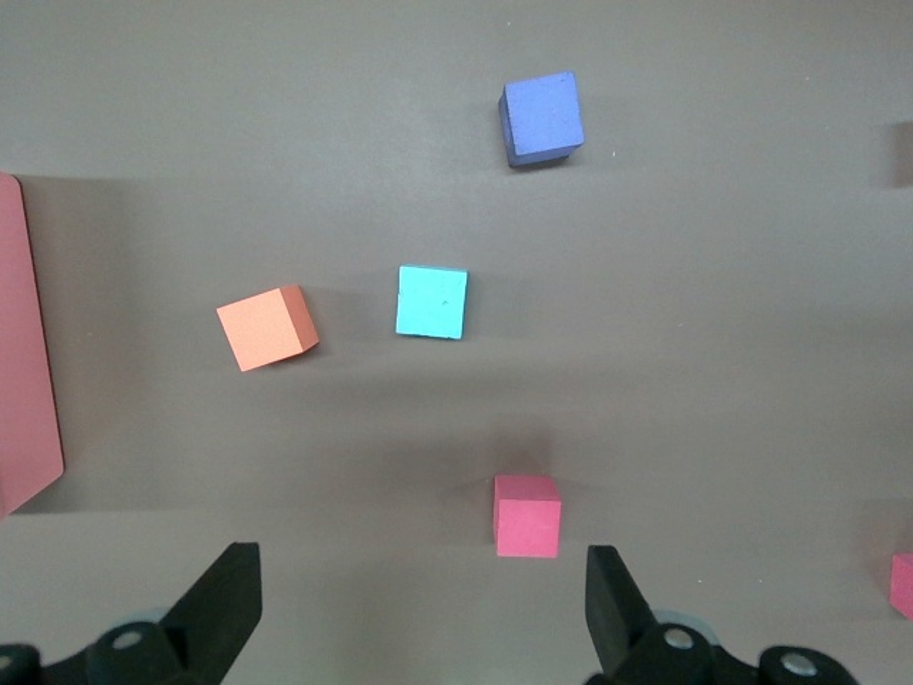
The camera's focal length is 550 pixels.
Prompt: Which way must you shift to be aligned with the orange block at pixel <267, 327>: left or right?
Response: For the orange block at pixel <267, 327>, it's left.

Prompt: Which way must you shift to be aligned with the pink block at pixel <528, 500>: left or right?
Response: For the pink block at pixel <528, 500>, it's right.

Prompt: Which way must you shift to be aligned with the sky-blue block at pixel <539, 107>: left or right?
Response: For the sky-blue block at pixel <539, 107>, it's right.

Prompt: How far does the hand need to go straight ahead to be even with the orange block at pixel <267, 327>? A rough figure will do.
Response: The orange block at pixel <267, 327>: 0.32 meters.

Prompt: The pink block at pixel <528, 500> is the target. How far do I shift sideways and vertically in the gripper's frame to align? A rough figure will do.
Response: Aligning the claw with the pink block at pixel <528, 500> in the gripper's frame takes 0.07 meters right and 0.11 meters down.

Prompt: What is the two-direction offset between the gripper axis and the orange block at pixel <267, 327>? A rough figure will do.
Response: The gripper should go 0.16 meters left and 0.05 meters up.

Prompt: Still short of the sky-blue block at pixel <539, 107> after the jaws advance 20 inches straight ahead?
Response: No

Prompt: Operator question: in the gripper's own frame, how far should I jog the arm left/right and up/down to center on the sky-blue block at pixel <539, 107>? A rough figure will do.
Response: It's 0.08 meters right and 0.24 meters up.

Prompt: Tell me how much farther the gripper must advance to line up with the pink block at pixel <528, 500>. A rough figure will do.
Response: Something like 0.35 meters.

